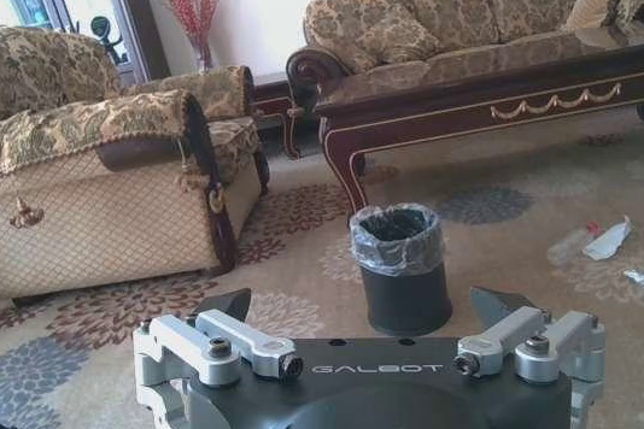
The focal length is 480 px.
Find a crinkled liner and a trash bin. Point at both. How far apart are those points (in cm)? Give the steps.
Crinkled liner: pixel (416, 254), depth ~ 112.2 cm
Trash bin: pixel (400, 289), depth ~ 115.2 cm
Difference across the image ~ 9.5 cm
Depth difference = 115.2 - 112.2 = 3.0 cm
Total distance = sqrt(difference across the image**2 + depth difference**2) = sqrt(9.5**2 + 3.0**2) = 10.0 cm
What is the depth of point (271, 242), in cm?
192.0
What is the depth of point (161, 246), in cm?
164.5
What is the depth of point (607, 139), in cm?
231.1
